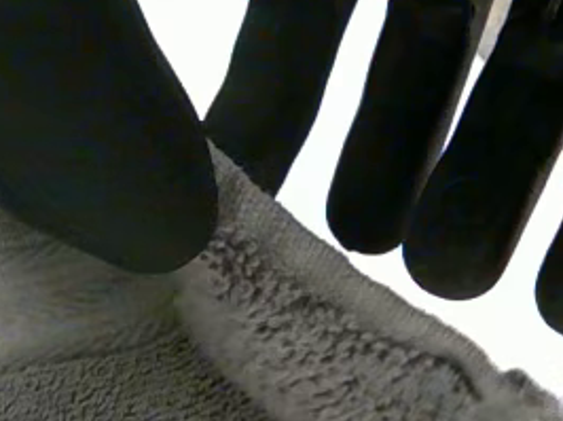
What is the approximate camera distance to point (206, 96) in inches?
13.35

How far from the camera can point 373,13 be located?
1.755 ft

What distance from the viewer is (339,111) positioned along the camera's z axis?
40.4 centimetres

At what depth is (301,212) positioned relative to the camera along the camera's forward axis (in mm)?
324

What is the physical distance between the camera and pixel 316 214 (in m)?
0.329

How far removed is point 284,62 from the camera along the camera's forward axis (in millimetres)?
148

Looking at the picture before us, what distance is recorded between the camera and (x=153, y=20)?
1.162 feet
